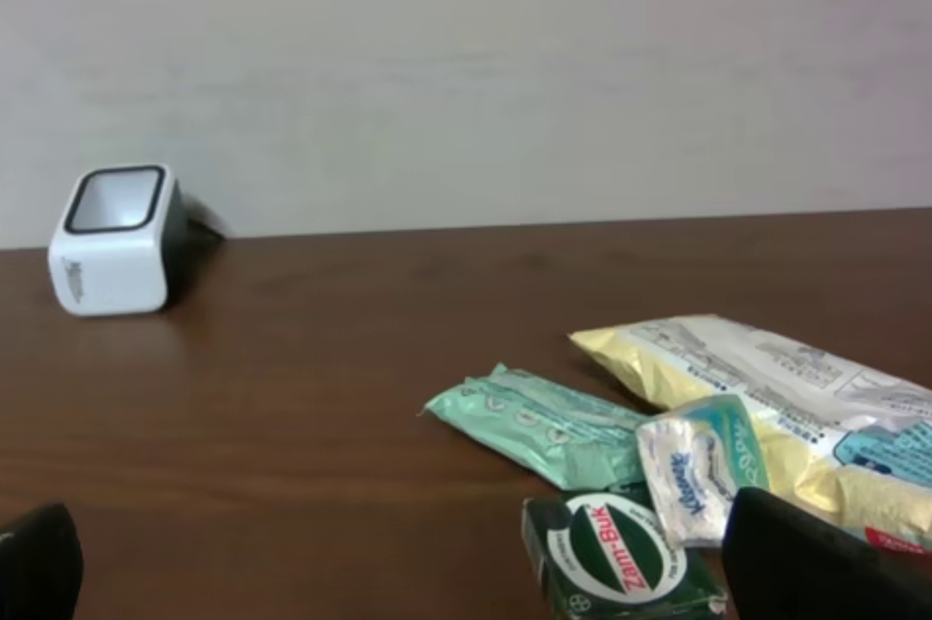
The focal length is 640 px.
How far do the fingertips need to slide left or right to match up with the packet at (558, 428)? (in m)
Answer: About 0.083 metres right.
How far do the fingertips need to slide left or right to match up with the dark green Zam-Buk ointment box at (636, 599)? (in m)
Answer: About 0.094 metres right.
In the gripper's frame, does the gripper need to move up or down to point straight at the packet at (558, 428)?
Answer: In the gripper's frame, the vertical direction toward the packet at (558, 428) is down.
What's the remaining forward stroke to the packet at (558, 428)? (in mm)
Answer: Looks like 195 millimetres.
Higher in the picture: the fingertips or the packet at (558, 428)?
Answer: The packet at (558, 428) is higher in the picture.
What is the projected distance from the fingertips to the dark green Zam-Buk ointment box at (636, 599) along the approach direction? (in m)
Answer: The dark green Zam-Buk ointment box at (636, 599) is 0.106 metres ahead.
